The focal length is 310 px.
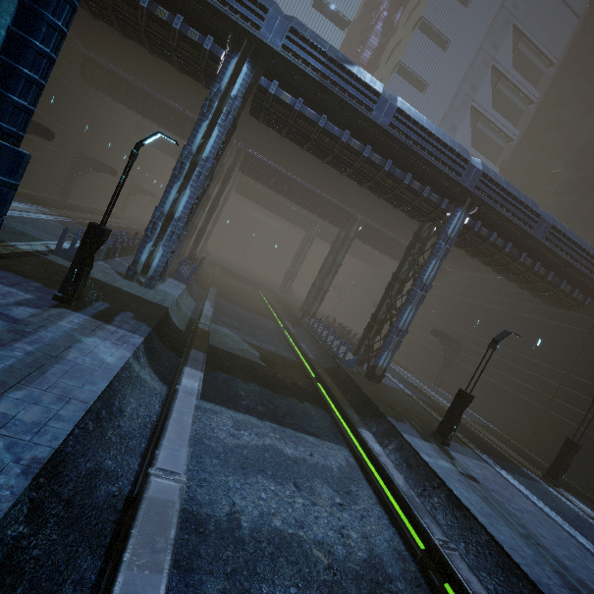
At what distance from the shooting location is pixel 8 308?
761 centimetres

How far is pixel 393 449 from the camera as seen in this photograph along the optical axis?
39.0 feet

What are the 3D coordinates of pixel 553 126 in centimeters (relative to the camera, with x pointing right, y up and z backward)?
(3860, 2568, -4647)

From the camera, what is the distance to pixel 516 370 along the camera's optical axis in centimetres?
2397

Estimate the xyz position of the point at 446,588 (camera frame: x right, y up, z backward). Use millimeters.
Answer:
(3269, -6372, -6782)

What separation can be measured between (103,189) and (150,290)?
106 feet

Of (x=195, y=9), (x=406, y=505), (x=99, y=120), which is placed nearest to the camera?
(x=406, y=505)

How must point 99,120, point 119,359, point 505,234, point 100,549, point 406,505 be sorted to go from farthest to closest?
point 99,120
point 505,234
point 406,505
point 119,359
point 100,549

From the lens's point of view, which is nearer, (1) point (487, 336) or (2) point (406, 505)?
(2) point (406, 505)

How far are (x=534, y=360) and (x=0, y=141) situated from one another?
2942 centimetres

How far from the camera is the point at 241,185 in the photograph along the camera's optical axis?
43267mm

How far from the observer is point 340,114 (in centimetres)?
1513

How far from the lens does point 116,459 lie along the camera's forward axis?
605 cm

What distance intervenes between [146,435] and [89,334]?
3102 millimetres

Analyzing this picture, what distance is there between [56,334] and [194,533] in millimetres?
5438

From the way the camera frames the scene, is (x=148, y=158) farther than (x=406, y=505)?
Yes

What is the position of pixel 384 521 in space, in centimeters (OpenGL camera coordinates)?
(235, -602, -835)

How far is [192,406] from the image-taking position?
26.1 ft

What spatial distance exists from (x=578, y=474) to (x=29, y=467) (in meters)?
26.1

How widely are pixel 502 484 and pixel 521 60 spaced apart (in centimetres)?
5737

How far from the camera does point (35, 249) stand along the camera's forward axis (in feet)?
41.8

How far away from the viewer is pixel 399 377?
24.8 meters

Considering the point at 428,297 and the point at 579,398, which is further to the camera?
the point at 428,297
